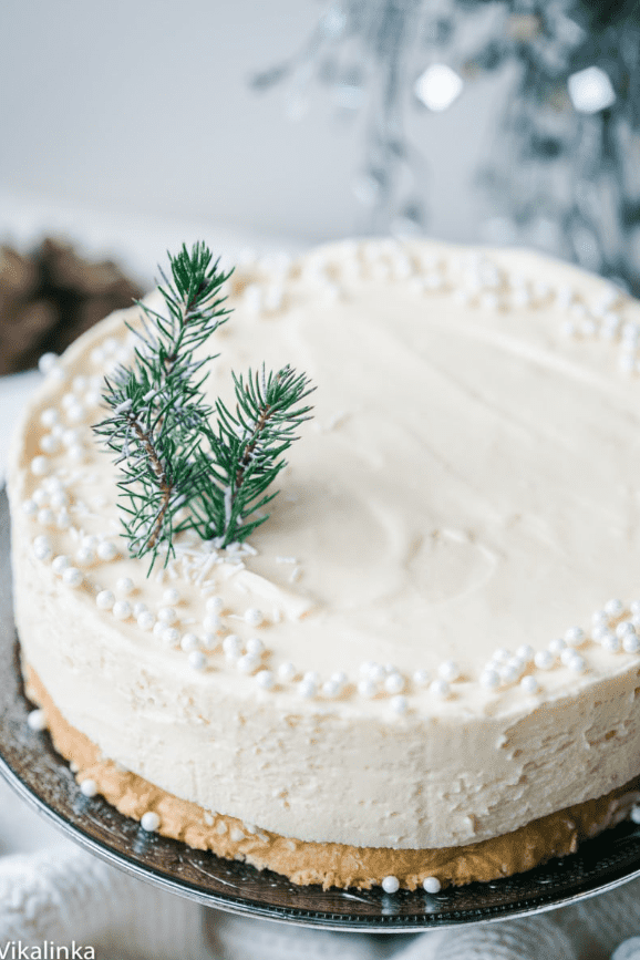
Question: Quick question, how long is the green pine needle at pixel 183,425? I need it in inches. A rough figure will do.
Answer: Roughly 4 in.

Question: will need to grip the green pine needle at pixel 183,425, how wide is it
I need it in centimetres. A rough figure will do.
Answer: Roughly 6 cm.

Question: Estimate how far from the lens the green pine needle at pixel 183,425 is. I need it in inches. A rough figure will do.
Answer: Roughly 19 in.

